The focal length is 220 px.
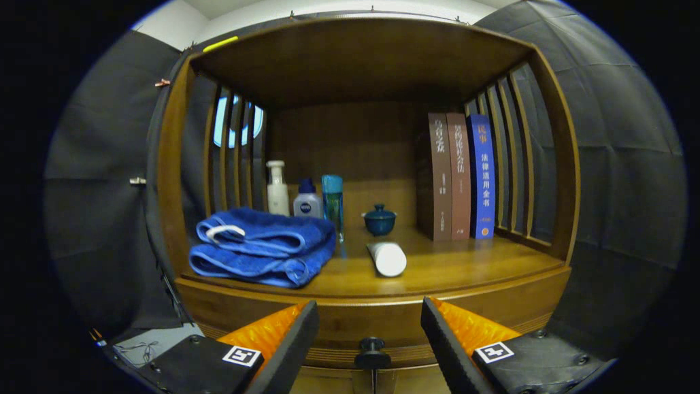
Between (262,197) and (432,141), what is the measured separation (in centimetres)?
40.0

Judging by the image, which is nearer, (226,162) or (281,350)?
(281,350)

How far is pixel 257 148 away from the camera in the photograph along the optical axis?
20.73 inches

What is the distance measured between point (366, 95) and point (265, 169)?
32.8 cm

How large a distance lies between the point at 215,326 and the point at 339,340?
171 millimetres

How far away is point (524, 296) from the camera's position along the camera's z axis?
167 millimetres

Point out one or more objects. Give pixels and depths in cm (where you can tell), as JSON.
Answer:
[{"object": "dark blue lidded cup", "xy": [379, 220], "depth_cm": 42.8}, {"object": "folded blue towel", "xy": [262, 247], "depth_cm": 24.4}, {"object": "dark drawer knob", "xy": [371, 351]}, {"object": "tall teal bottle", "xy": [332, 202], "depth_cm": 42.2}, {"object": "white tube", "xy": [388, 256], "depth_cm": 24.4}, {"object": "white pump bottle", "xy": [277, 189], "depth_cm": 43.8}]

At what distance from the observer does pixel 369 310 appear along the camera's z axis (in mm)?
185

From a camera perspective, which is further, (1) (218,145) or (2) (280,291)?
(1) (218,145)

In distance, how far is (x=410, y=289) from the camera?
0.20 metres

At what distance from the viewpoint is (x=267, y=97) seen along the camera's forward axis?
457 millimetres

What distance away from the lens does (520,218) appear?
323 mm

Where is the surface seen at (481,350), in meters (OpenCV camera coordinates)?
(0.050, 0.068, 0.055)

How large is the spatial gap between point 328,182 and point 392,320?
0.978 feet

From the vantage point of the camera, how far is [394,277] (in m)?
0.24

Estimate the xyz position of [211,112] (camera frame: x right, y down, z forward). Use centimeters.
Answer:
(-25.3, -17.8, 32.0)

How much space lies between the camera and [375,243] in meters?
0.36

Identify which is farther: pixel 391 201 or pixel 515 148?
pixel 391 201
